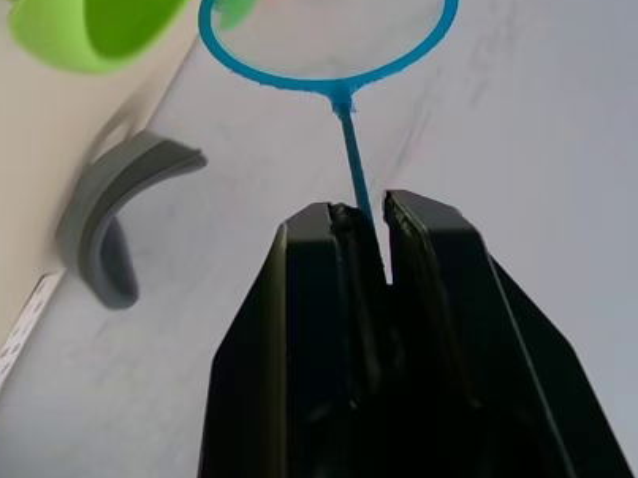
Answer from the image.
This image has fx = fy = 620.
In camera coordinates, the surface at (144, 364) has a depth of 27.8 in.
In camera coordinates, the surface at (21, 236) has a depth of 19.7 in.
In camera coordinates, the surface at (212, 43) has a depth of 6.7 in.
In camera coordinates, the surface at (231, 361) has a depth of 2.6 in.
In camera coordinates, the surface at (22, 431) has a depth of 27.7 in.
